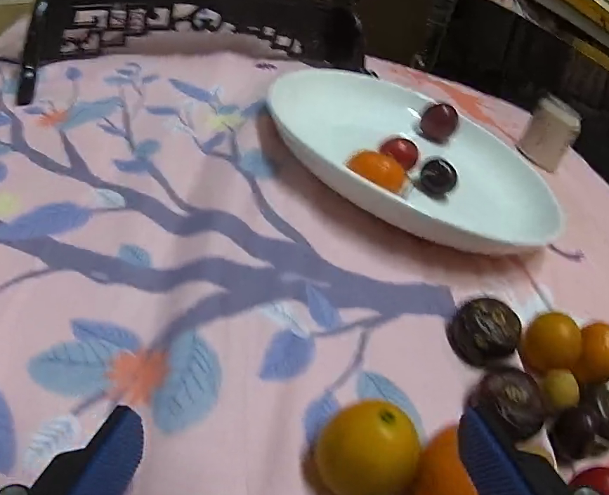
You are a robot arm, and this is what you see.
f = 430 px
(1) depth check: the point at (165, 21) vs the point at (409, 276), which is farther
Answer in a sentence.
Solution: Of the point at (165, 21) and the point at (409, 276), the one sitting further away is the point at (165, 21).
(2) camera to the white oval plate at (495, 210) distance pls
Give it in inches. Answer in a sentence.
Solution: The white oval plate at (495, 210) lies at roughly 13.4 inches from the camera.
(3) For this image, determine the depth of the point at (123, 213). Give it in inches. Answer in a sentence.
Solution: The distance between the lens and the point at (123, 213) is 8.6 inches.
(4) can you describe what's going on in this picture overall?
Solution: a table is covered with a pink cloth printed with branches, leaves and flowers. a white dish holds a few small round fruit-like items, and more orange, yellow and dark purple ones are grouped at the lower right. part of a dark, carved-looking piece of furniture shows at the top left, and two blue gripper tips poke in at the bottom.
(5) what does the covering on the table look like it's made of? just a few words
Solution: printed fabric
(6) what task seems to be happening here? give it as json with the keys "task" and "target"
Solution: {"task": "moving fruit-like items, probably to or from the dish", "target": "small round fruit-like items"}
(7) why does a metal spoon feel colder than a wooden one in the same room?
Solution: metal conducts heat away from your hand faster than wood does, so it feels colder even at the same temperature.
